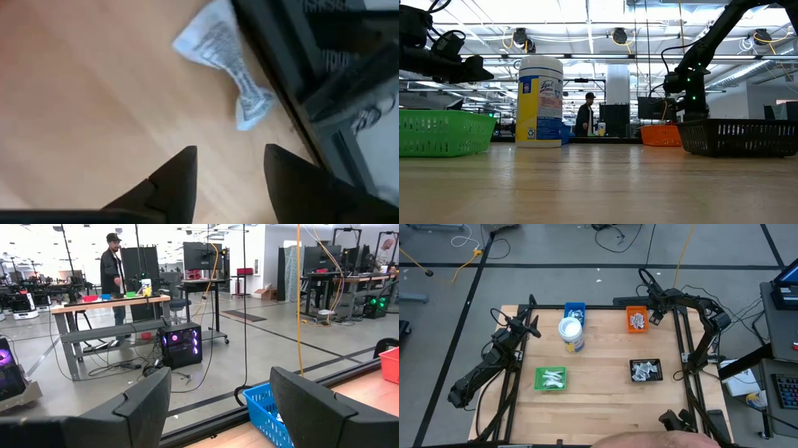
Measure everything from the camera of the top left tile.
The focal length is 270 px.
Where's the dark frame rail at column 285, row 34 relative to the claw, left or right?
Right.
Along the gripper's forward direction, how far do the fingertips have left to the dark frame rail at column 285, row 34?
It's 0.014 m.
